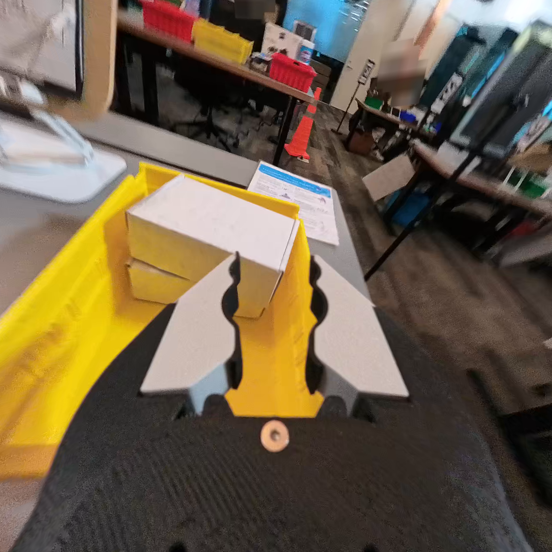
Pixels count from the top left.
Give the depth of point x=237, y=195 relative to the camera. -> About 31.7 centimetres
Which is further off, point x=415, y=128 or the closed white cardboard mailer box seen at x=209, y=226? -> Point x=415, y=128
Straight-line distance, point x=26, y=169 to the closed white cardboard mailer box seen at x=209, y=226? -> About 36.1 centimetres
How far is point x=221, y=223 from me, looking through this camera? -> About 23.8 centimetres
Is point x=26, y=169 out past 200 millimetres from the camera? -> Yes
